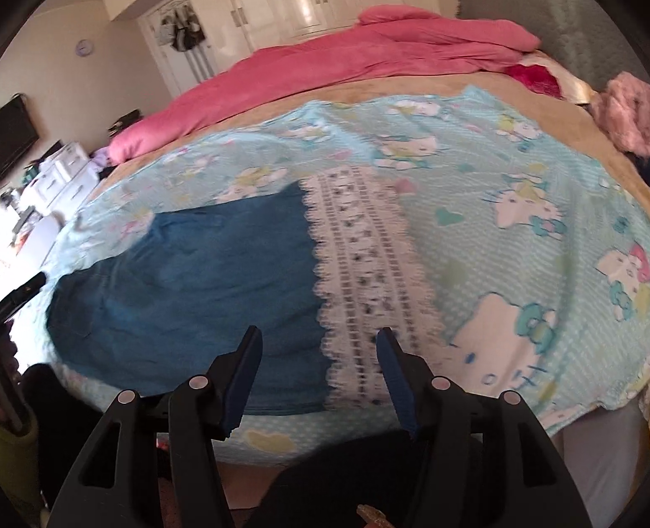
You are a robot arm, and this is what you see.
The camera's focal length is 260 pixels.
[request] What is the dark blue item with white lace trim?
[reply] A piece of fabric, possibly a garment
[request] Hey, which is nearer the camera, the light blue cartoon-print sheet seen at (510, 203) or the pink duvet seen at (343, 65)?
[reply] light blue cartoon-print sheet
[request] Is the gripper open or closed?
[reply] Open
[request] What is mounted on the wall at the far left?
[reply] A black flat screen, likely a TV
